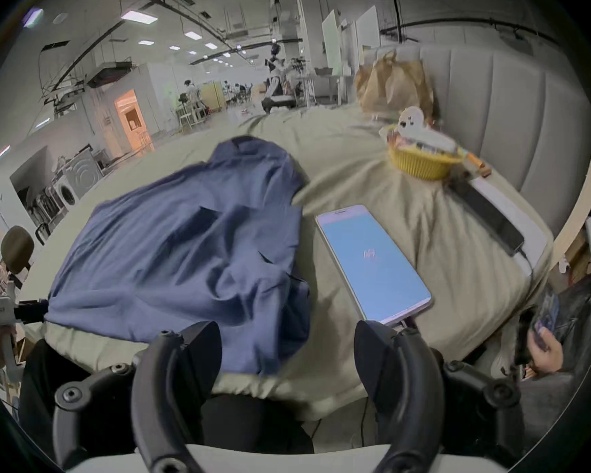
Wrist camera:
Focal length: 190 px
Can you tell if the point at 156,199 is more than 20cm away from the camera? Return a boolean. Answer: true
Estimate the camera's range to the point at 348,130. Answer in a sentence. Answer: Its depth is about 50.4cm.
Say which is nearer to the lens: the point at 166,377 or the point at 445,149. Answer in a sentence. Answer: That's the point at 166,377.
I need the actual distance from the point at 227,395 to the point at 348,130, not the on-screen one. Answer in a sentence. Answer: I'd say 62.9cm.
I'd like to know which is nearer the camera: the point at 227,395 or the point at 292,76. Tell me briefly. Answer: The point at 227,395, by the look of it.
depth of the point at 196,298
Tell me briefly. Answer: Roughly 16.0cm from the viewpoint.
